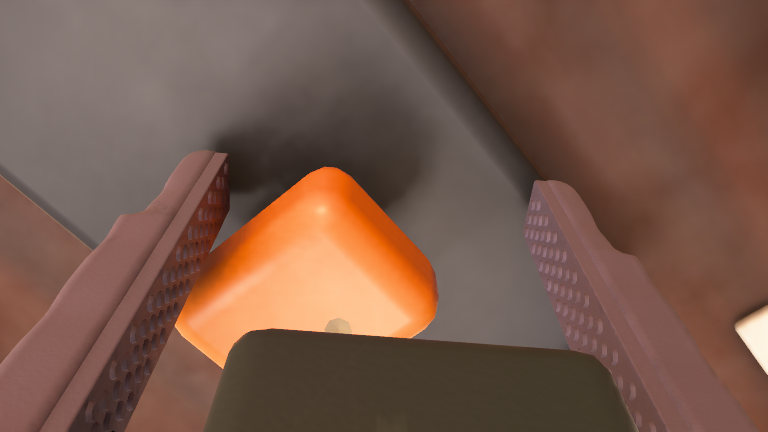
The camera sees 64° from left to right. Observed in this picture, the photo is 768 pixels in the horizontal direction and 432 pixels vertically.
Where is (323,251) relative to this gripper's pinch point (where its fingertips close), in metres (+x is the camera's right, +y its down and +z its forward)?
(-0.012, 0.014, -0.035)

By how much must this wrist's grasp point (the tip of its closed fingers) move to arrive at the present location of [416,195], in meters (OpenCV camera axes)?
(0.010, 0.000, 0.008)

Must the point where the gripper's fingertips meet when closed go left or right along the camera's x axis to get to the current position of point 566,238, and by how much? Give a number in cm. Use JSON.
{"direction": "right", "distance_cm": 4.2}

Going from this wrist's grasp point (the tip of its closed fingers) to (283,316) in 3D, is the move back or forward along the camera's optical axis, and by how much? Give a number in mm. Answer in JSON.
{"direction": "back", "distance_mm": 27}

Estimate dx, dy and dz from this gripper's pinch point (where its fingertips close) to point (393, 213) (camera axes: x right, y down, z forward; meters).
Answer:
(0.004, 0.005, 0.010)

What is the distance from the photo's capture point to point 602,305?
11.6cm

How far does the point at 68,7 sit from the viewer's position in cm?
15.2

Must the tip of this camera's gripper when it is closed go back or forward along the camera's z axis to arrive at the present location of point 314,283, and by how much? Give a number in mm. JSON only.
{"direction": "back", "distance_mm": 31}

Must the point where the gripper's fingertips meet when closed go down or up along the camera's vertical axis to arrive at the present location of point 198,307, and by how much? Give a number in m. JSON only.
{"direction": "down", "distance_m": 0.027}

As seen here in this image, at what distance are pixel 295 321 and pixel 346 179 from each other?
0.035 meters

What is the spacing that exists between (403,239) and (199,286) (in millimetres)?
49

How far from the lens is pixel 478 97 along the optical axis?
0.556 ft

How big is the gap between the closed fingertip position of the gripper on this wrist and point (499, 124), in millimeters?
39

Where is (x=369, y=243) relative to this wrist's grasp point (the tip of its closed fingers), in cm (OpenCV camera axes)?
(-0.2, 1.2, -3.3)

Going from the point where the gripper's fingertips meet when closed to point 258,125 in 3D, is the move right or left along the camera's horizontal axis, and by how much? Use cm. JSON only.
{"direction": "left", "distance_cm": 3.3}

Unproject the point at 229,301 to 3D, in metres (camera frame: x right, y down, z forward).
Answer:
(-0.035, 0.019, 0.140)

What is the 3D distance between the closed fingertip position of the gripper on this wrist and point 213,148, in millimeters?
47

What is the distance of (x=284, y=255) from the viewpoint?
13.5cm

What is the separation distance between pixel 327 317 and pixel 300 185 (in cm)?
3.1

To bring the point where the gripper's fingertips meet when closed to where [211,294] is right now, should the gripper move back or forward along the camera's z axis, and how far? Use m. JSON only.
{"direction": "back", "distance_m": 0.028}
